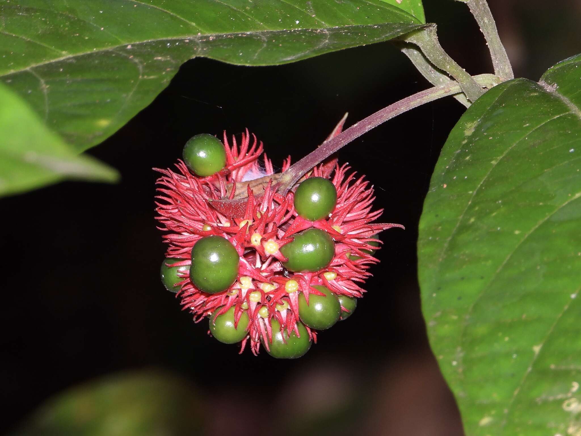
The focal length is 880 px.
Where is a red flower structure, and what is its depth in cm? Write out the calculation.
Pixel: (267, 242)
Opposite edges: (157, 204), (369, 275)
Apparent size = √((369 - 157)² + (275 - 204)²) = 224 px
Actual size ≈ 3.4 cm
Depth = focal length × actual size / apparent size = 880 × 3.4 / 224 = 13.4 cm
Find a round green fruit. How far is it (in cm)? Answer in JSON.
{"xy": [214, 264], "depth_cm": 12.2}
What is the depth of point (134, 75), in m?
0.111
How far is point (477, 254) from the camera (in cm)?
10.7
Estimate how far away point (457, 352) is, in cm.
10.2
